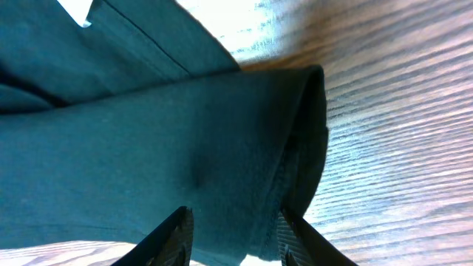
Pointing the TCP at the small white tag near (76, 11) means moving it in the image up.
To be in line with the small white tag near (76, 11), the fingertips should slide 65 mm left.
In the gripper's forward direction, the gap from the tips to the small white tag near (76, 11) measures 37 mm.
